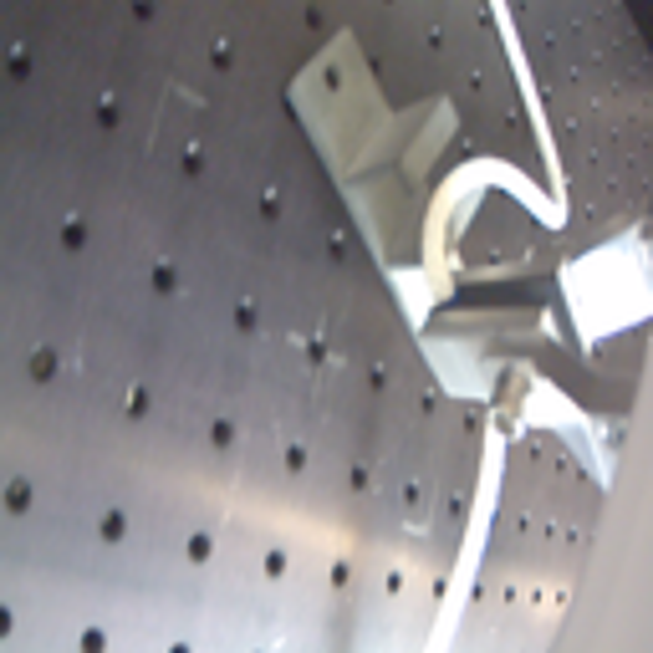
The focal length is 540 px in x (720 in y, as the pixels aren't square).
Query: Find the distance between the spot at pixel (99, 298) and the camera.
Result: Approx. 12.3 centimetres.
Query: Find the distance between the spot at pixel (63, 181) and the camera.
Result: Approx. 11.7 centimetres.
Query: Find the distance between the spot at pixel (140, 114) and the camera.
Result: Approx. 12.7 centimetres.
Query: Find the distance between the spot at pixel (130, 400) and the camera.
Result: Approx. 13.2 centimetres.
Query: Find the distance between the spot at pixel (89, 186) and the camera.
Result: Approx. 12.0 centimetres.
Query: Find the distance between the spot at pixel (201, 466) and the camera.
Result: Approx. 13.9 centimetres.
